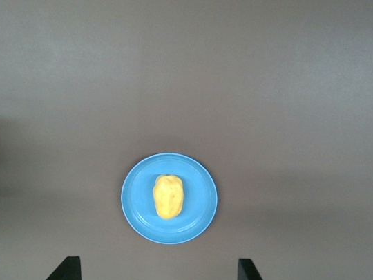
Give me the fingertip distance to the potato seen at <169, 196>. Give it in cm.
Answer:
35.0 cm.
